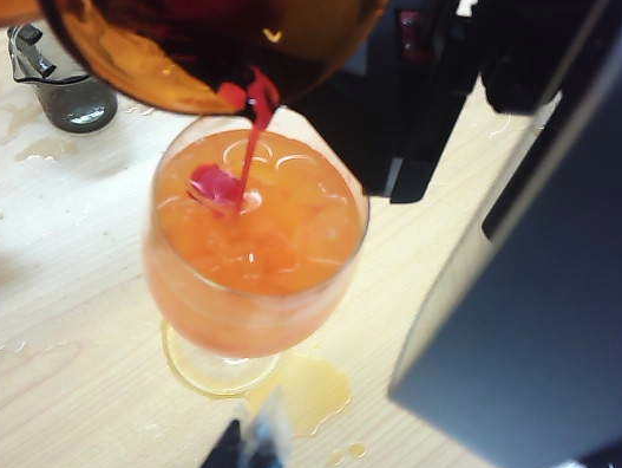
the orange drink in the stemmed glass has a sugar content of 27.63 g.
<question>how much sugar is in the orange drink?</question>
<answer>27.63 g</answer>
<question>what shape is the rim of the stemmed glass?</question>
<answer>the rim is round.</answer>
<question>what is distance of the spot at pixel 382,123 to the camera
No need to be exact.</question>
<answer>Around 0.13 metres.</answer>
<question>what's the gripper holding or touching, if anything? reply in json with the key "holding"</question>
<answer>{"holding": "amber see-through container"}</answer>
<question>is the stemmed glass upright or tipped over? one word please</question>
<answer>upright</answer>
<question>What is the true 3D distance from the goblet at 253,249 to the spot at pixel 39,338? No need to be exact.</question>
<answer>Straight line: 0.22 metres.</answer>
